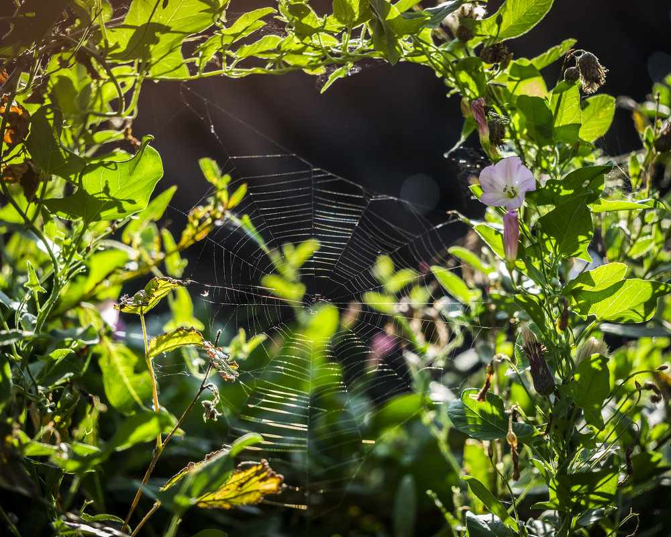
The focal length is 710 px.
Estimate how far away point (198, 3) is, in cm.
47.7
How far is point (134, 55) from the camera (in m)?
0.493
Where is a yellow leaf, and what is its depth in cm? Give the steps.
Pixel: (244, 486)
Edge pixels: (196, 505), (278, 474)
Size in the image = sqrt((278 - 196)^2 + (505 - 474)^2) = 88 px
Real size: about 5.4 cm
Depth = focal length * real size / size in the image = 710 * 5.4 / 88 = 43.6 cm
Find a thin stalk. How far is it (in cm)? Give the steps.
Pixel: (162, 448)
Edge pixels: (121, 530), (216, 343)
Size in the image = sqrt((216 - 121)^2 + (530 - 343)^2) = 210 px
Real size: about 13.7 cm
Depth = focal length * real size / size in the image = 710 * 13.7 / 210 = 46.3 cm
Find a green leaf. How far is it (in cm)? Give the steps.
Pixel: (113, 188)
Edge pixels: (56, 214), (161, 163)
Size in the image = sqrt((161 - 56)^2 + (214 - 163)^2) = 117 px
Real size: about 7.6 cm
Depth = focal length * real size / size in the image = 710 * 7.6 / 117 = 46.1 cm
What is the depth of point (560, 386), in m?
0.462
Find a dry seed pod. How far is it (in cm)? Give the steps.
Pixel: (591, 72)
Edge pixels: (586, 52), (595, 90)
Size in the image = sqrt((595 - 586)^2 + (90 - 52)^2) = 39 px
Real size: about 2.7 cm
Depth = focal length * real size / size in the image = 710 * 2.7 / 39 = 49.2 cm
